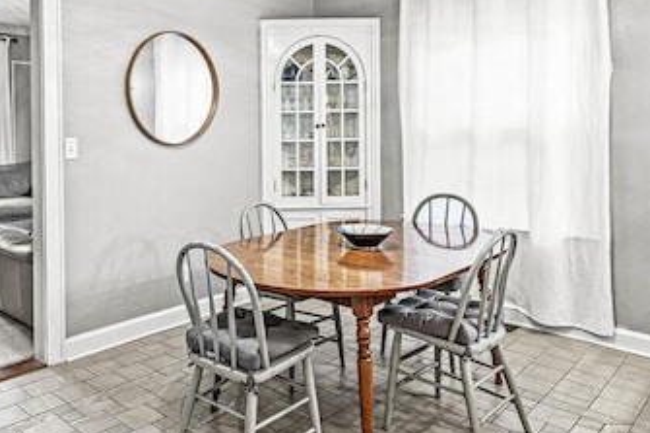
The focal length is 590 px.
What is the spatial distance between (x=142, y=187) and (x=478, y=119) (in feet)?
7.28

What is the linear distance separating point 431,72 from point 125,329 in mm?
2651

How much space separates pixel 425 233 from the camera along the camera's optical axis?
10.7 feet

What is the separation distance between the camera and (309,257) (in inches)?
104

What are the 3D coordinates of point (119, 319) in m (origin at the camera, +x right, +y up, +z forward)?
(-1.26, -0.62, 3.54)

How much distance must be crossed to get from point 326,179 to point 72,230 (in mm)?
1993

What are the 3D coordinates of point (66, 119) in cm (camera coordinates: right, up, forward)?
(-145, 54, 311)

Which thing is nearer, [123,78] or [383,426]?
[383,426]

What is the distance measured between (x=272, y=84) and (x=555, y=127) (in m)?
1.92

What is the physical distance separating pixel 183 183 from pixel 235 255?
1.41 meters

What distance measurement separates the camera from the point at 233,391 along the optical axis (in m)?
2.99

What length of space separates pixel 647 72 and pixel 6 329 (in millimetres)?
4142

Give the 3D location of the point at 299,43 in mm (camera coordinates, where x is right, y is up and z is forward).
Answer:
(-195, 1308, 4380)

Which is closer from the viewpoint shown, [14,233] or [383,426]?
[383,426]

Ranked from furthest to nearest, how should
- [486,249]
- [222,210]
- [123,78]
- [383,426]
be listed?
[222,210] > [123,78] > [383,426] > [486,249]

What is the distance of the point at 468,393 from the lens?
2.44 m

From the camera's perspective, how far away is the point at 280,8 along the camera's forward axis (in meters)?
4.53

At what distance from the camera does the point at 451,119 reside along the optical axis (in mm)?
4165

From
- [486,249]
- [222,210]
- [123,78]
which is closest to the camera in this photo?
[486,249]

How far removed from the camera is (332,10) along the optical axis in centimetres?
474

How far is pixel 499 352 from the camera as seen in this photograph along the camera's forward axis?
105 inches

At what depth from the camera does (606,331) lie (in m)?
3.78
